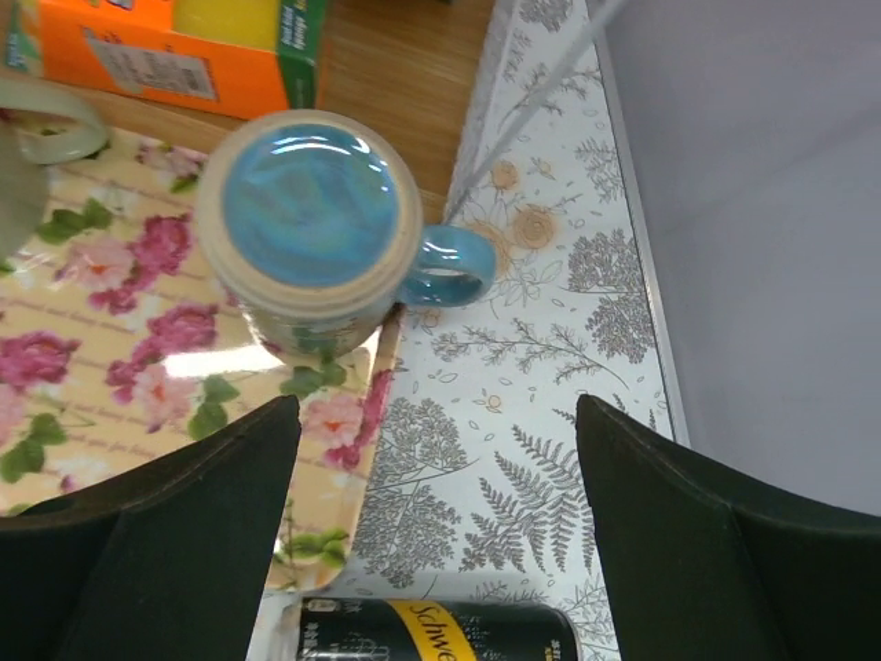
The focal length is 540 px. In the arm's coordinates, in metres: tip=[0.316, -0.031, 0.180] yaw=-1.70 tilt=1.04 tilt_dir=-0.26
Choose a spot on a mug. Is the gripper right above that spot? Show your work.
Mug: at (313, 233)
Where the gripper would land: (377, 413)
Offset right in the picture: about -0.036 m
Offset up in the picture: about 0.063 m
Picture right, in the arm's axes = (cos(yaw), sin(yaw)) = (cos(-1.70), sin(-1.70)) = (-0.129, -0.992)
Picture up, in the arm's axes = (-sin(yaw), cos(yaw)) = (0.992, -0.129)
Move = offset right * picture right + offset up * picture up = -0.036 * (-0.129, -0.992) + 0.063 * (0.992, -0.129) = (0.067, 0.028) m
Target = tip + move = (0.316, -0.031) + (0.067, 0.028) = (0.383, -0.003) m
Distance to move = sqrt(0.067^2 + 0.028^2) = 0.073 m
Lined up (within 0.02 m)? 0.073 >= 0.02, so no
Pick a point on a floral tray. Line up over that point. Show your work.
Floral tray: at (130, 354)
Where the gripper would land: (377, 413)
Offset right in the picture: about -0.130 m
Offset up in the picture: about 0.030 m
Picture right, in the arm's axes = (cos(yaw), sin(yaw)) = (cos(-1.70), sin(-1.70)) = (-0.129, -0.992)
Picture up, in the arm's axes = (-sin(yaw), cos(yaw)) = (0.992, -0.129)
Move = offset right * picture right + offset up * picture up = -0.130 * (-0.129, -0.992) + 0.030 * (0.992, -0.129) = (0.047, 0.125) m
Target = tip + move = (0.316, -0.031) + (0.047, 0.125) = (0.363, 0.094) m
Distance to move = sqrt(0.047^2 + 0.125^2) = 0.134 m
Lined up already (within 0.02 m)? 0.134 >= 0.02, so no
